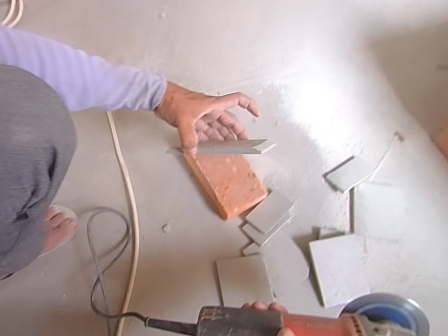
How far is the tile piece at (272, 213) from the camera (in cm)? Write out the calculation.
Opposite edges: (288, 197), (256, 229)
Real size ≈ 9.2 cm
Size in the image = √((288 − 256)² + (229 − 197)²) = 45 px
Focal length ≈ 300 px
Distance = focal length × real size ÷ size in the image = 300 × 9.2 ÷ 45 = 61.3 cm
